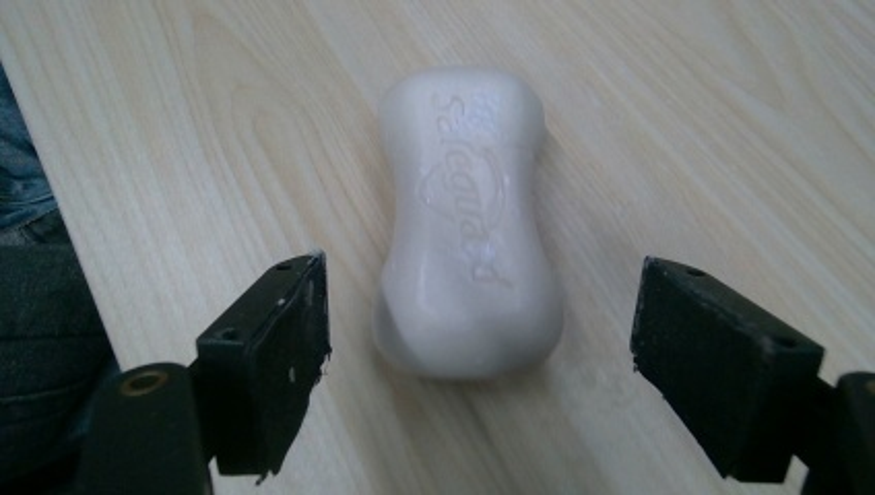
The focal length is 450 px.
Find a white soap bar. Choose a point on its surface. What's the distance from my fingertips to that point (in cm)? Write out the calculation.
Where the fingertips would meet: at (472, 273), depth ≈ 11.2 cm
White soap bar: at (469, 304), depth ≈ 11.1 cm
Ahead = object depth - fingertip depth = 11.1 - 11.2 = -0.1 cm
Right of the fingertips ≈ -0.1 cm
Down from the fingertips ≈ 0.8 cm
Straight-line distance = sqrt(ahead^2 + right^2 + down^2) = sqrt((-0.1)^2 + (-0.1)^2 + 0.8^2) = 0.8 cm
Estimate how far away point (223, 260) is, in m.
0.145
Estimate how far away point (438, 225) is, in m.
0.116
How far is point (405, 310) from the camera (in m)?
0.113
